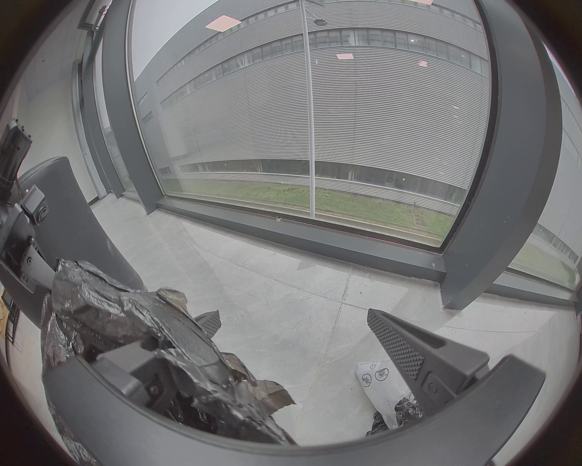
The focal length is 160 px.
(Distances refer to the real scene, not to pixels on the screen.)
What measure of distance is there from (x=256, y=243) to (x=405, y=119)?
522 mm

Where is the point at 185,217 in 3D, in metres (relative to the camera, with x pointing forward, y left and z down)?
(0.698, 0.527, -0.086)

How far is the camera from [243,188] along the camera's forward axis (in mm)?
549

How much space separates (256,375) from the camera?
23.1cm

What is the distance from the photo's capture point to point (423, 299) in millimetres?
303

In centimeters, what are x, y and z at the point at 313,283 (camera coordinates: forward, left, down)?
(38.4, -5.7, 12.4)

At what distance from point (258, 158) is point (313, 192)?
19.7 cm

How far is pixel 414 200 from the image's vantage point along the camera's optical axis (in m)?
0.325

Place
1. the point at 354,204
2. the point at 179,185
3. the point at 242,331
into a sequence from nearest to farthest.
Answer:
the point at 242,331, the point at 354,204, the point at 179,185

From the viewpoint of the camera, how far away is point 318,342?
0.273 metres

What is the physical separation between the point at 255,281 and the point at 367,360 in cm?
31.7

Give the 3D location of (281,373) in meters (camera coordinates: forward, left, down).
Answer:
(0.233, 0.018, 0.256)

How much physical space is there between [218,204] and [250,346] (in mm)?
571

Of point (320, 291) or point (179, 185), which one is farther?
point (179, 185)

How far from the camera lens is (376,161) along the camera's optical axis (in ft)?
1.048

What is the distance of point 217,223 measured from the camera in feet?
1.962

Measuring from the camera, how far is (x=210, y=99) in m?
0.372

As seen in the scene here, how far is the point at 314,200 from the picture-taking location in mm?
456

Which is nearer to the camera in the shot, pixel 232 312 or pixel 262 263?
pixel 232 312

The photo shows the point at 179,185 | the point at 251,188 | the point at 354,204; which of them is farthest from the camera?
the point at 179,185

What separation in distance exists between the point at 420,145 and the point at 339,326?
1.399ft

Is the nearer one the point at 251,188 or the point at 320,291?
the point at 320,291

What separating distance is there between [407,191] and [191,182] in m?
0.850
